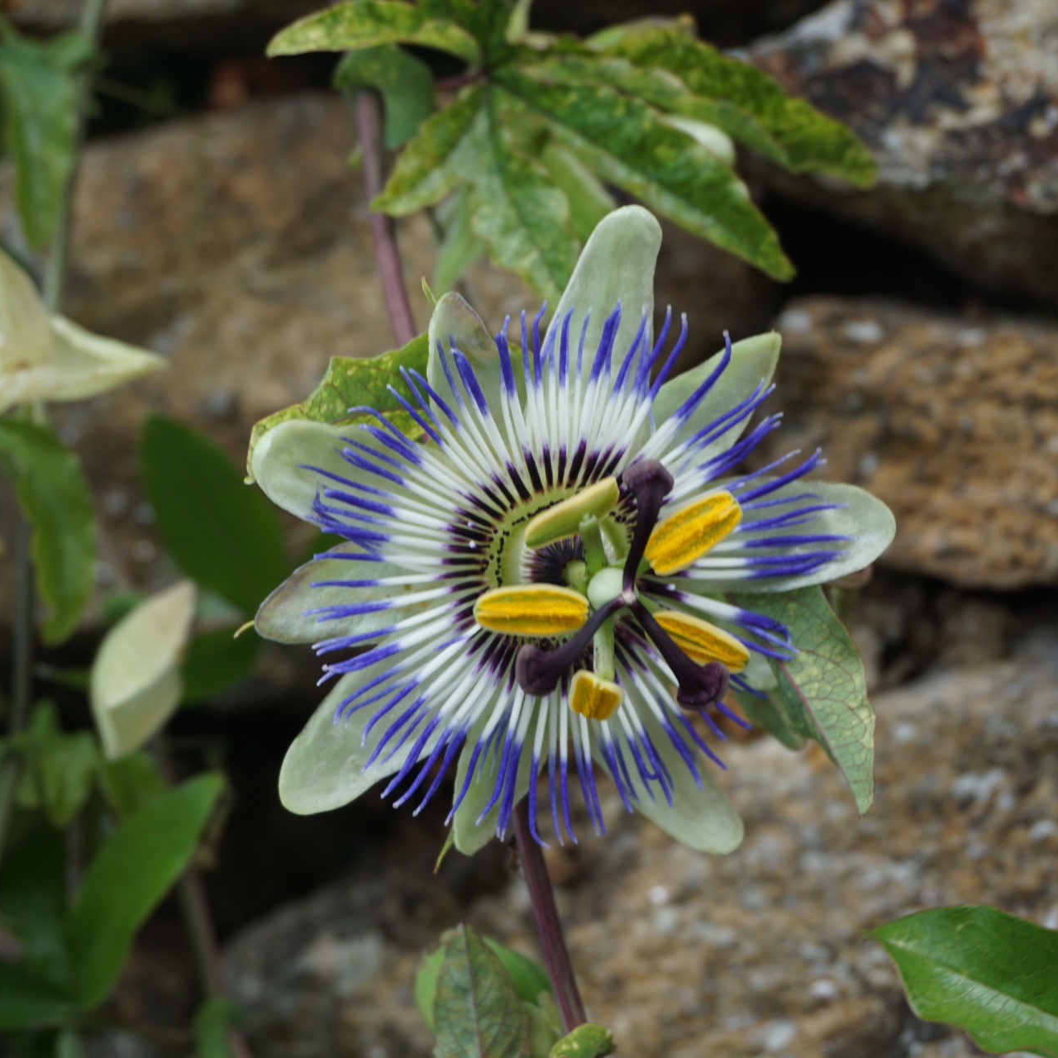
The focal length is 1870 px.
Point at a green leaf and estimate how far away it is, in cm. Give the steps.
Location: (651, 162)
Endpoints: (502, 70), (794, 270)
Size in the image = √((794 − 502)² + (270 − 70)²) = 354 px
True size ≈ 5.1 cm
Depth = focal length × true size ÷ size in the image = 1870 × 5.1 ÷ 354 = 26.9 cm
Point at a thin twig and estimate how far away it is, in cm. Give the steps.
Location: (379, 219)
Endpoints: (360, 89), (402, 343)
Size in the image = √((402 − 360)² + (343 − 89)²) = 257 px
True size ≈ 3.7 cm
Depth = focal length × true size ÷ size in the image = 1870 × 3.7 ÷ 257 = 26.9 cm
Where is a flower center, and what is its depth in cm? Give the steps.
Location: (617, 590)
Endpoints: (532, 692), (719, 492)
Size in the image = √((719 − 532)² + (692 − 492)²) = 274 px
True size ≈ 3.4 cm
Depth = focal length × true size ÷ size in the image = 1870 × 3.4 ÷ 274 = 23.2 cm
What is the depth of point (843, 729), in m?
0.23
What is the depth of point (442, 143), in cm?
26.6
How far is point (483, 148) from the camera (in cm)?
26.8
